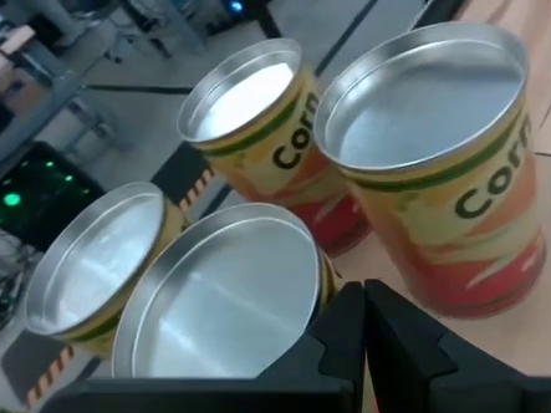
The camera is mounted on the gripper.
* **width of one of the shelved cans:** 6.1 centimetres
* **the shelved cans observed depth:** 11.2 centimetres
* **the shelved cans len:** 11.9 centimetres
